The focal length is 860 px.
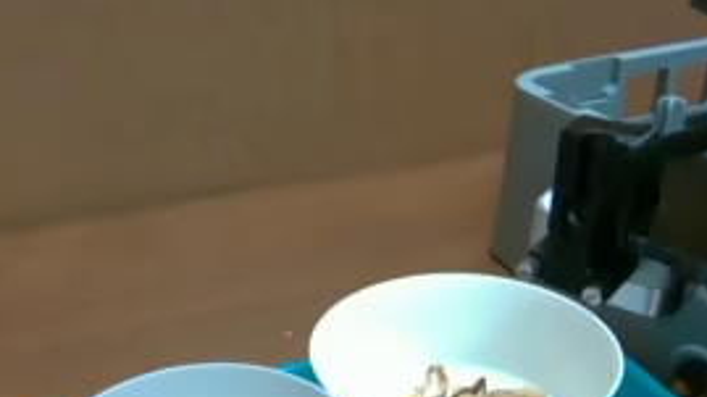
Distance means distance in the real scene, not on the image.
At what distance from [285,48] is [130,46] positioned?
0.349ft

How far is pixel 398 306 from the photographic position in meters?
0.39

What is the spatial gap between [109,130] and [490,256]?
10.55 inches

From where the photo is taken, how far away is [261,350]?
1.443 feet

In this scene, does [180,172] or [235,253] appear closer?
[235,253]

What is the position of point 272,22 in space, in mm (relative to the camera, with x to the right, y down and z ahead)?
(-58, -118, 594)

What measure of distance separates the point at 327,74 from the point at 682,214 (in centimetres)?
41.8

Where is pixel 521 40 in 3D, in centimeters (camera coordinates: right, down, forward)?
(11.5, -11.0, 65.9)

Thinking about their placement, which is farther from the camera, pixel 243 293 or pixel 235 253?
pixel 235 253

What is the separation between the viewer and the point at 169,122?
0.60 metres

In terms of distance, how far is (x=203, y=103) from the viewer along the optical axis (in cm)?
60.0

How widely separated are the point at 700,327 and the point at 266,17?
0.34 meters

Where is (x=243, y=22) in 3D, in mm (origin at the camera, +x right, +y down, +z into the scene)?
(-76, -117, 588)

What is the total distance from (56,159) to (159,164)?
73 mm

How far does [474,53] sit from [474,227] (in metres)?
0.15

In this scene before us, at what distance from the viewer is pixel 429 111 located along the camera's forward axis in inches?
25.91

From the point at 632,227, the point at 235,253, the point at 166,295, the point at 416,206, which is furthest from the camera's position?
the point at 416,206

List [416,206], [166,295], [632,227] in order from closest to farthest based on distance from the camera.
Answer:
[632,227]
[166,295]
[416,206]

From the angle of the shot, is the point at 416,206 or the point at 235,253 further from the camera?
the point at 416,206

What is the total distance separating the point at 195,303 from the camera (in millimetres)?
483

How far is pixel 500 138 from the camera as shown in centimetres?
68.3

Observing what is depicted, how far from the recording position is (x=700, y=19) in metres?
0.70

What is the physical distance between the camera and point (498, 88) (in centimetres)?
66.8
